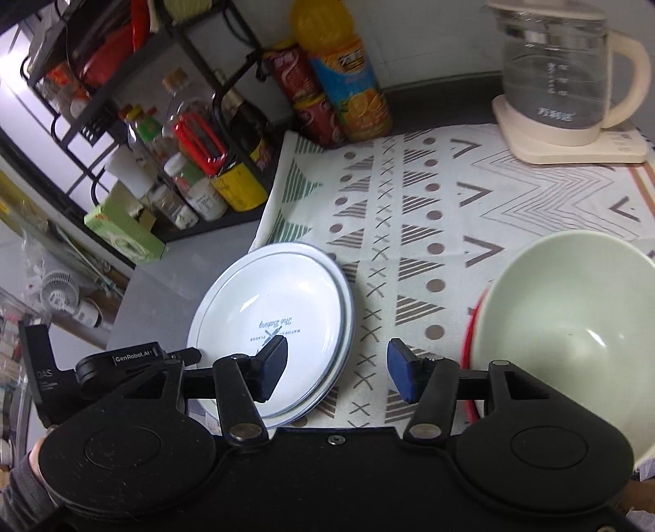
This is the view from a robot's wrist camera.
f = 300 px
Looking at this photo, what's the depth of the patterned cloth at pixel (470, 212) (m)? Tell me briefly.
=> From where the picture was taken, the patterned cloth at pixel (470, 212) is about 0.301m away.
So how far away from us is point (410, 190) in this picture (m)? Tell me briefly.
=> Point (410, 190) appears at a camera distance of 0.351m.
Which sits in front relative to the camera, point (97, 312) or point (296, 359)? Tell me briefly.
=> Comparing point (97, 312) with point (296, 359), the nearer to the camera is point (296, 359).
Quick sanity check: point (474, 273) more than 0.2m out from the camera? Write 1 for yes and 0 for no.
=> 1
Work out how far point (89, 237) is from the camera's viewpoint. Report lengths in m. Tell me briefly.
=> The camera sees point (89, 237) at a depth of 1.031m.
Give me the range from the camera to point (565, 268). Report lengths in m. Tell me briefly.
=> Along the camera's viewing axis, point (565, 268) is 0.158m out.
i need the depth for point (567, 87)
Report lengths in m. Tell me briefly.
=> Relative to the camera, point (567, 87) sits at a depth of 0.200m.
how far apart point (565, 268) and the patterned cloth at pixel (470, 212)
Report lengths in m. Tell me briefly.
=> From point (565, 268) to the patterned cloth at pixel (470, 212) it is 0.156m.
